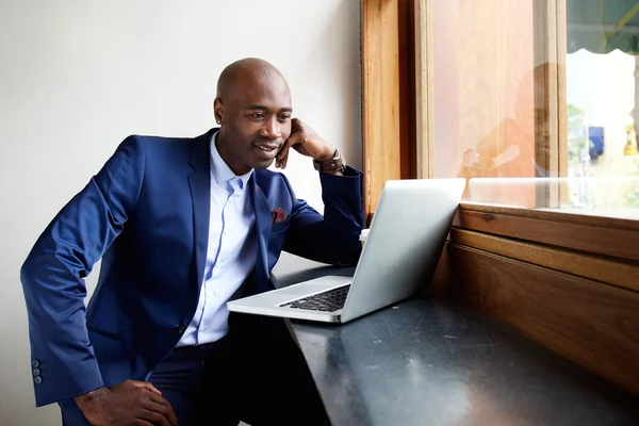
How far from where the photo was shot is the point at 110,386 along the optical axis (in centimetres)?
118

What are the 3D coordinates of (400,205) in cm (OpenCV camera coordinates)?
(14, -1, 88)

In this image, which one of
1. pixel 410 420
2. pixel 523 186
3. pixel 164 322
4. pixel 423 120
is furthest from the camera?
pixel 423 120

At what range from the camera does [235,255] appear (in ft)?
4.79

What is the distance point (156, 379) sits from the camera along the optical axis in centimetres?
133

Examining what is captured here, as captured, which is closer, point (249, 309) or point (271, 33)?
point (249, 309)

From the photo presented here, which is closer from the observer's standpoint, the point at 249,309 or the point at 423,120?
the point at 249,309

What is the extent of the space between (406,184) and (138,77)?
171cm

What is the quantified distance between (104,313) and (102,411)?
0.30 metres

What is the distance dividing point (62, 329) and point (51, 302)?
0.19 ft

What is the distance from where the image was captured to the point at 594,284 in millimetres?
682

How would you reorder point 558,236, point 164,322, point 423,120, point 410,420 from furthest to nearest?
point 423,120 → point 164,322 → point 558,236 → point 410,420

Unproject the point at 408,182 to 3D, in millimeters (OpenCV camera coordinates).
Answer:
(154, -53, 885)

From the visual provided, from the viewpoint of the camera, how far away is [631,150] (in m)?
0.66

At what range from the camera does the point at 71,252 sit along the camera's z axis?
3.61 ft

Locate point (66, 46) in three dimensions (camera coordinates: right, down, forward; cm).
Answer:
(-107, -70, 216)

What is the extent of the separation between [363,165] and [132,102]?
103 cm

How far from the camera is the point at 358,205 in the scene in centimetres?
160

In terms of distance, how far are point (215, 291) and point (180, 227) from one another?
227 mm

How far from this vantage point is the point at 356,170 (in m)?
1.65

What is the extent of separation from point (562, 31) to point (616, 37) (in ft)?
0.76

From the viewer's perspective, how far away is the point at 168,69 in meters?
2.22

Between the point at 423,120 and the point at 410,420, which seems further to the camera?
the point at 423,120
